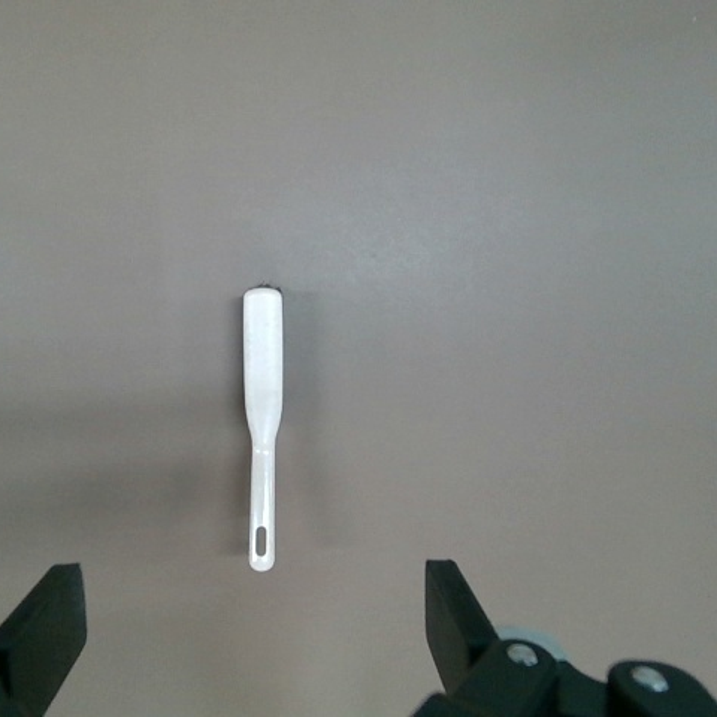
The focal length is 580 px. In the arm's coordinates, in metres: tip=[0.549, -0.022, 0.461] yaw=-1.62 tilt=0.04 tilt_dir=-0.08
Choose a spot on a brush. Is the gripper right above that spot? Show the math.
Brush: at (262, 389)
Where the gripper would land: (278, 389)
Error right in the image: about -0.017 m
Error up in the image: about 0.001 m
Image right, in the arm's axes = (cos(yaw), sin(yaw)) = (cos(-1.62), sin(-1.62)) = (-0.049, -0.999)
Image up, in the arm's axes = (-sin(yaw), cos(yaw)) = (0.999, -0.049)
Move = error right * image right + error up * image up = -0.017 * (-0.049, -0.999) + 0.001 * (0.999, -0.049) = (0.002, 0.017) m
New position = tip + move = (0.549, -0.022) + (0.002, 0.017) = (0.551, -0.005) m
Distance to move = sqrt(0.002^2 + 0.017^2) = 0.017 m
Lined up (within 0.02 m)? 0.017 < 0.02, so yes
